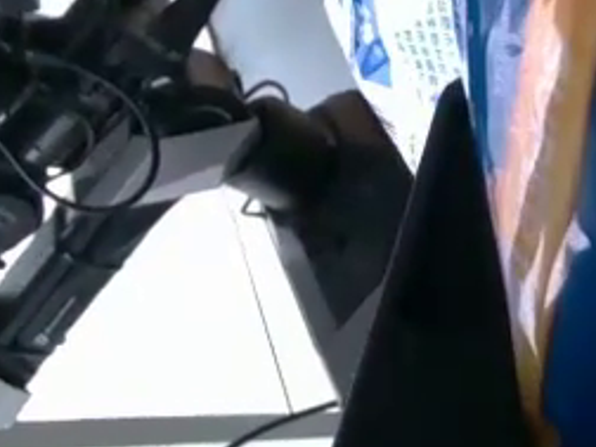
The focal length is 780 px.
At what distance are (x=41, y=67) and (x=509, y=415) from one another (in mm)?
518

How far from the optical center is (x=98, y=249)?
0.626 m

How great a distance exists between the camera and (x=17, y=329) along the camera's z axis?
2.147ft

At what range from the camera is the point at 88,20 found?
1.781ft

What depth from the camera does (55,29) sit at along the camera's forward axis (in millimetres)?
541

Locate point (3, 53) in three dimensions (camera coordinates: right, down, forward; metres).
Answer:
(-0.184, -0.111, 0.533)

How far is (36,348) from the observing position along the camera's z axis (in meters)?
0.662

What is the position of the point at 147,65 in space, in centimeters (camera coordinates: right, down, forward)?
(-9.9, -10.9, 55.2)

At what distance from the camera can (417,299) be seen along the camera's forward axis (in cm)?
8.1

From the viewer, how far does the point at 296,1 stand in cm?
268.9

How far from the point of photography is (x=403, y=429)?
0.234 feet

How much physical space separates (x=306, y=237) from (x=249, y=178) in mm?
70

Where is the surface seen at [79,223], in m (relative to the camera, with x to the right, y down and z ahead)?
(-0.154, -0.002, 0.611)

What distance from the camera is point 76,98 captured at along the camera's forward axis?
55.1 cm
